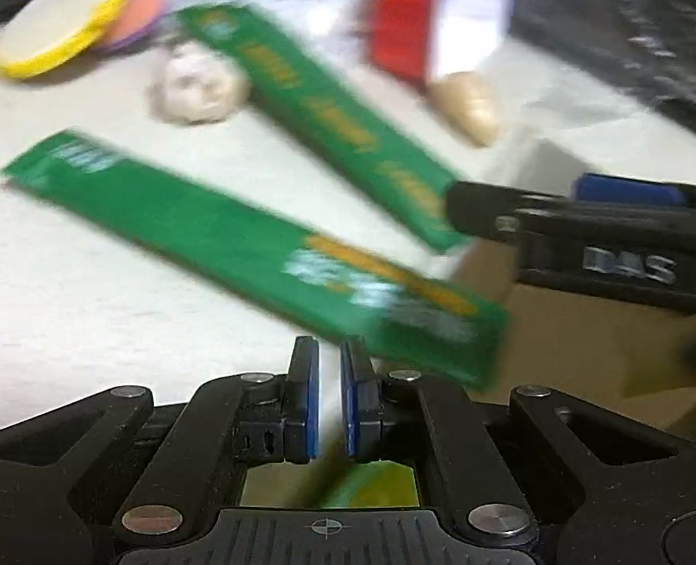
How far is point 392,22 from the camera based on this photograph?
38.6 cm

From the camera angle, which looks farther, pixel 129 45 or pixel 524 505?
pixel 129 45

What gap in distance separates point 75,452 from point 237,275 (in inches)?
6.87

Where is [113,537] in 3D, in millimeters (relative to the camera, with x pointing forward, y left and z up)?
(61, 27, -31)

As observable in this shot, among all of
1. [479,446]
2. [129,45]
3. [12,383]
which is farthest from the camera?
[129,45]

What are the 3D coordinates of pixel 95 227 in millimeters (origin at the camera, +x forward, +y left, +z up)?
(265, 122, 25)

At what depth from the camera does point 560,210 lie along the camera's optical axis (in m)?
0.16

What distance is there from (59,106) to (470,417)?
1.074 feet

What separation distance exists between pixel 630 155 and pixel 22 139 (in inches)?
17.46

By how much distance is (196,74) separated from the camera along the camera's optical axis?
316mm

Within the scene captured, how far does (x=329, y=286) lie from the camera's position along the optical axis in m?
0.25

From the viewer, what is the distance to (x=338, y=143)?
0.32 meters

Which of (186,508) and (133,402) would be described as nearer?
(186,508)

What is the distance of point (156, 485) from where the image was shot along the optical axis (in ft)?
0.23

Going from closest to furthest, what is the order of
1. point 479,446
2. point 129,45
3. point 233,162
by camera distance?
point 479,446 < point 233,162 < point 129,45

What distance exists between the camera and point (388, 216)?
0.32m

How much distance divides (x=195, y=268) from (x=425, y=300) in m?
0.10

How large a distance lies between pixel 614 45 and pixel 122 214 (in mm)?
463

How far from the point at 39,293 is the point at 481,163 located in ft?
0.91

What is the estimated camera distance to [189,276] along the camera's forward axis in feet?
0.85

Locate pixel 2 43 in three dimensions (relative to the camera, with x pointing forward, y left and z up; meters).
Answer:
(0.328, 0.237, 0.157)

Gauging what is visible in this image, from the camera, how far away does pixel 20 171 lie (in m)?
0.26

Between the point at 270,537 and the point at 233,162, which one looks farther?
the point at 233,162
